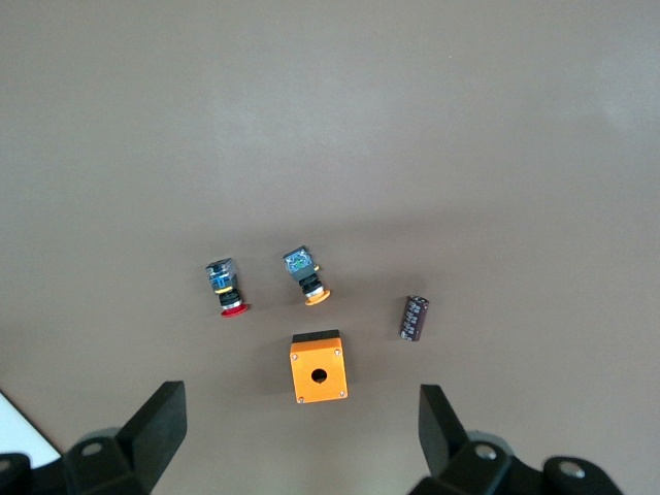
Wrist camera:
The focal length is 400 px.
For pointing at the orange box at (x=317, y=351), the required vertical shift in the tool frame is down.
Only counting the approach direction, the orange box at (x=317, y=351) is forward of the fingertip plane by 36.9 cm.
